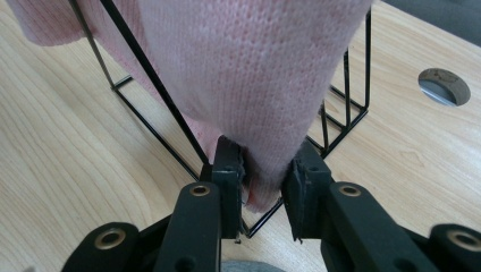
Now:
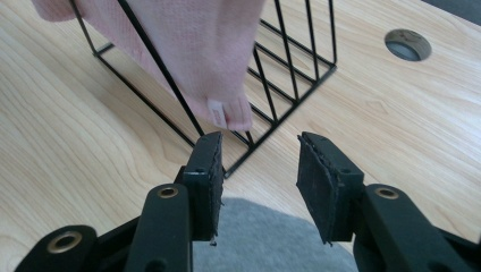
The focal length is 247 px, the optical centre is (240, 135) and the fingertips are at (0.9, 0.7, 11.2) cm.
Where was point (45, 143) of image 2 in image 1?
[59, 187]
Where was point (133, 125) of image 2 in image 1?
[150, 170]
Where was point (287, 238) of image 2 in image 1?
out of view
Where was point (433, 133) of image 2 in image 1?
[477, 191]
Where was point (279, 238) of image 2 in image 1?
out of view
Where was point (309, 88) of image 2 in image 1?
[338, 135]
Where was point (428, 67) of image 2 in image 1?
[467, 113]
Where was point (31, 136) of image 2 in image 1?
[44, 178]
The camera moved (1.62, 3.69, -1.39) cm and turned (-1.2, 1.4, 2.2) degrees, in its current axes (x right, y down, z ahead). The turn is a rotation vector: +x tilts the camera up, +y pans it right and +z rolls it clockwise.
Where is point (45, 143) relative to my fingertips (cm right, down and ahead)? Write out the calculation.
Match in image 1: (59, 187)
Lens distortion: small
Without the rotation = (59, 187) rotated by (1.2, -1.4, -2.2) degrees = (52, 190)
Parallax in y = 190 − 143 = 47 px
Pixels from centre = 190 − 135 = 55 px
Depth = (focal length × move down − pixels from centre × move ahead) ÷ parallax = (247 × 3.69 − 55 × (-1.39)) ÷ 47 = (911.43 − (-76.45)) ÷ 47 = 987.88 ÷ 47 = 21.0 cm
Right of the camera = (x − centre x) × depth ÷ focal length = (45 − 240) × 21.0 ÷ 247 = -16.6 cm
Down from the camera = (y − centre y) × depth ÷ focal length = (143 − 135) × 21.0 ÷ 247 = 0.7 cm
Offset = (right, down, depth) − fingertips = (-16.6, 0.7, 21.0) − (0.9, 0.7, 11.2) = (-17.5, 0.0, 9.8) cm
Is that point where the fingertips would close? no
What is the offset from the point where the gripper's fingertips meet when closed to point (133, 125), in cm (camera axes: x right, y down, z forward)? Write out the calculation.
Match in image 1: (150, 170)
Lens distortion: small
Without the rotation = (150, 170) rotated by (1.2, -1.4, -2.2) degrees = (145, 169)
Parallax in y = 169 − 125 = 44 px
Pixels from centre = 169 − 135 = 34 px
Depth = (focal length × move down − pixels from centre × move ahead) ÷ parallax = (247 × 3.69 − 34 × (-1.39)) ÷ 44 = (911.43 − (-47.26)) ÷ 44 = 958.69 ÷ 44 = 21.8 cm
Right of the camera = (x − centre x) × depth ÷ focal length = (133 − 240) × 21.8 ÷ 247 = -9.4 cm
Down from the camera = (y − centre y) × depth ÷ focal length = (125 − 135) × 21.8 ÷ 247 = -0.9 cm
Offset = (right, down, depth) − fingertips = (-9.4, -0.9, 21.8) − (0.9, 0.7, 11.2) = (-10.3, -1.6, 10.6) cm
Is that point where the fingertips would close? no
